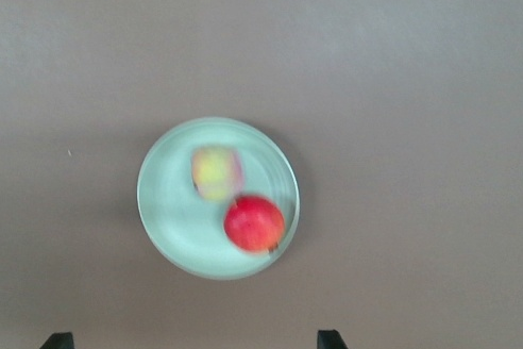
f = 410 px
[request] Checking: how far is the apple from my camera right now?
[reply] 511 mm.
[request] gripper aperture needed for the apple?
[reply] 75 mm.
